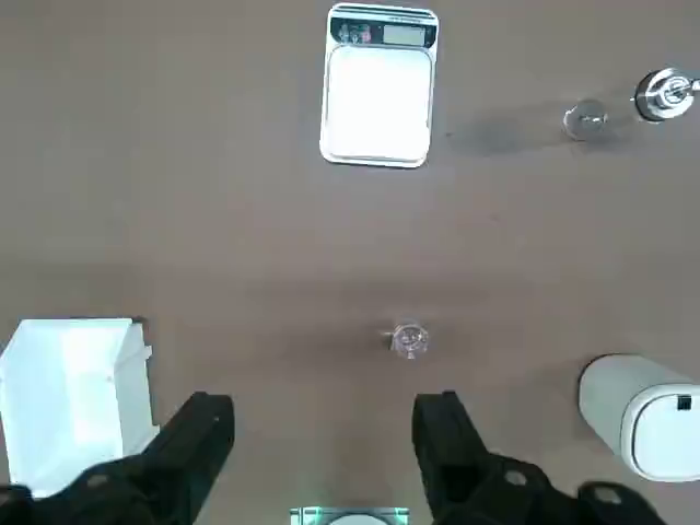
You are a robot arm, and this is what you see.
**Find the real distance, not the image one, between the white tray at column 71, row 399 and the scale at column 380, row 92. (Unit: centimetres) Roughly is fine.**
Close to 66 cm.

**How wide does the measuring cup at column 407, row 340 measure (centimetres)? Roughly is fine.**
About 6 cm across.

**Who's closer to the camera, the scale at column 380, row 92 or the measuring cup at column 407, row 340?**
The closer one is the scale.

